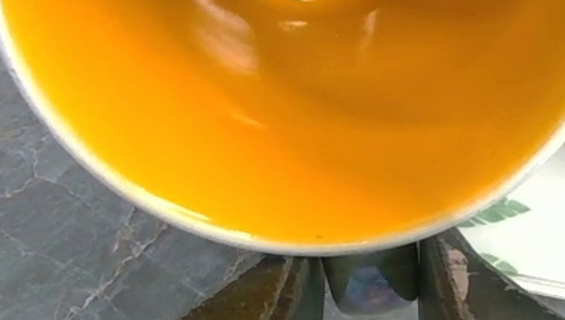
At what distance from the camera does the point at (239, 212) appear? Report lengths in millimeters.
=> 96 millimeters
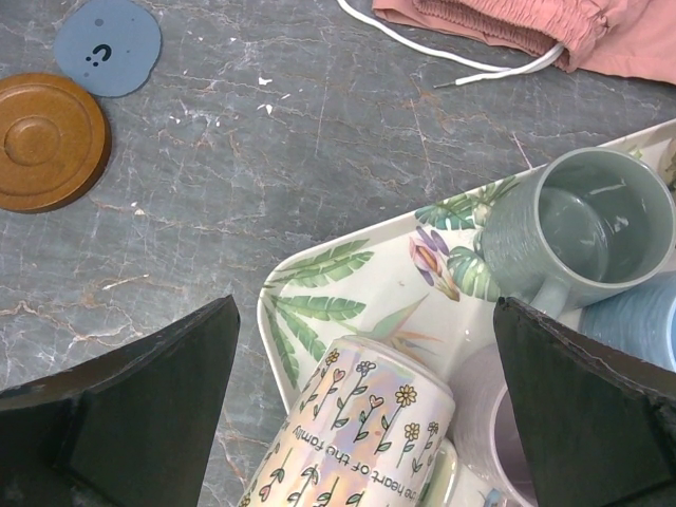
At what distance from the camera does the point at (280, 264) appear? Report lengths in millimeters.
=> 348 millimeters
